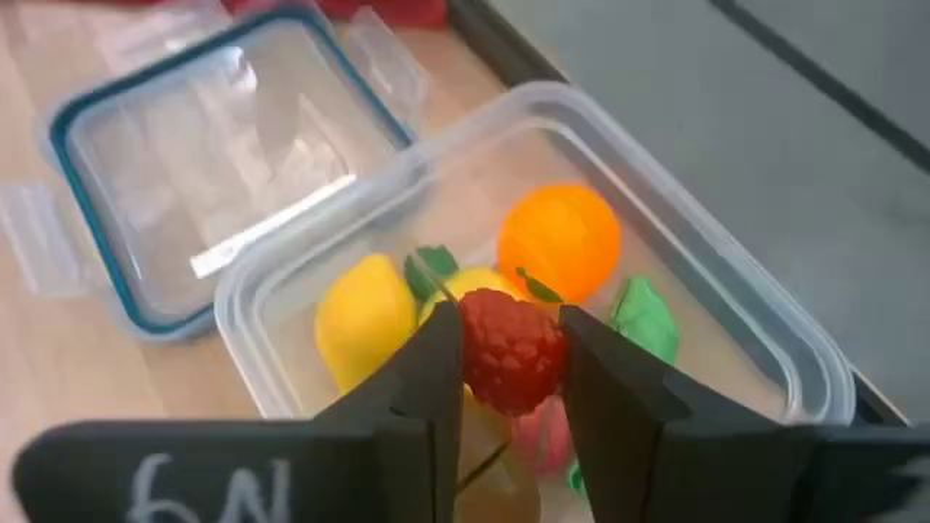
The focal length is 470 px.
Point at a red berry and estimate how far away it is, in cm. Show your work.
Position in the image: (515, 340)
Edges: (510, 297), (519, 415)
Size in the image = √((519 − 510)² + (415 − 297)²) = 118 px
Actual size ≈ 2.4 cm
Depth = focal length × actual size / size in the image = 470 × 2.4 / 118 = 9.6 cm
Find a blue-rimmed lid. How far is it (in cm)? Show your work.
Position in the image: (208, 146)
Edges: (91, 234), (382, 104)
Size in the image = √((382 − 91)² + (234 − 104)²) = 319 px
Actual size ≈ 16.8 cm
Depth = focal length × actual size / size in the image = 470 × 16.8 / 319 = 24.8 cm
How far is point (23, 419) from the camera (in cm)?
21.6
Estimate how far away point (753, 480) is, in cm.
4.4
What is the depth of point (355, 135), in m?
0.270
